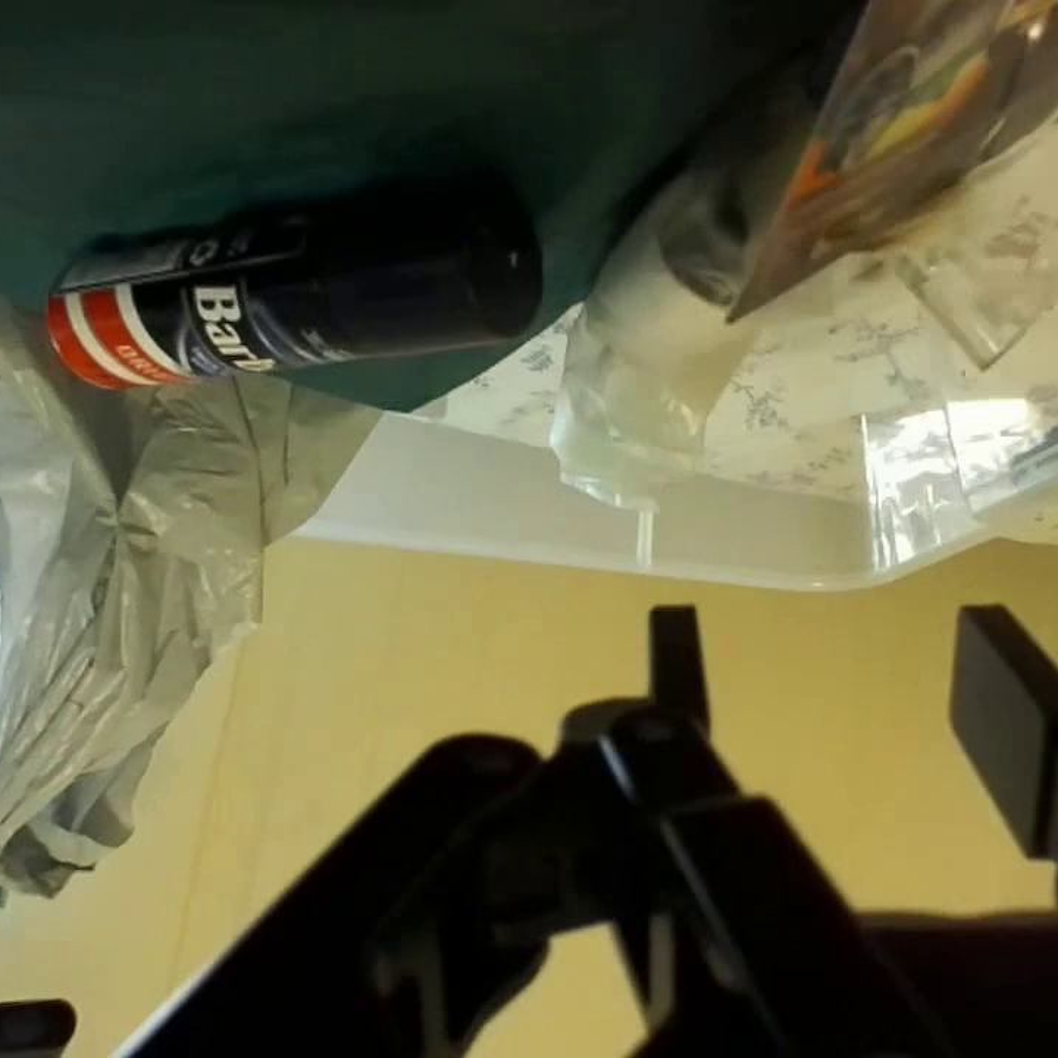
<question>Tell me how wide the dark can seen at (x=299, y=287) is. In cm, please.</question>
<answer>Maybe 3.7 cm.</answer>
